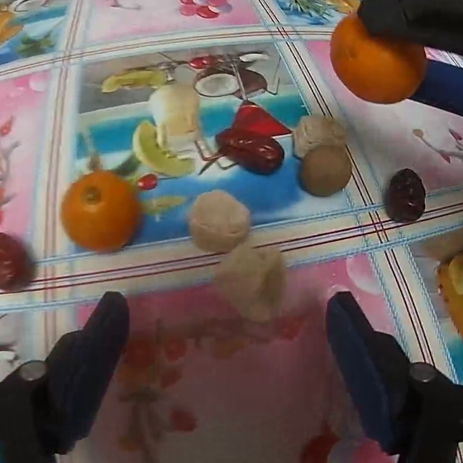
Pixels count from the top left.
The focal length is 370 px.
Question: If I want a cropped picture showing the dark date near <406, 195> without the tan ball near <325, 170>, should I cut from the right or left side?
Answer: left

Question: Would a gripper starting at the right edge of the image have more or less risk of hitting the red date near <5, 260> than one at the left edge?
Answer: less

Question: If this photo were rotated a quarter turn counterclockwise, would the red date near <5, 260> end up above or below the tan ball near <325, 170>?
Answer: below

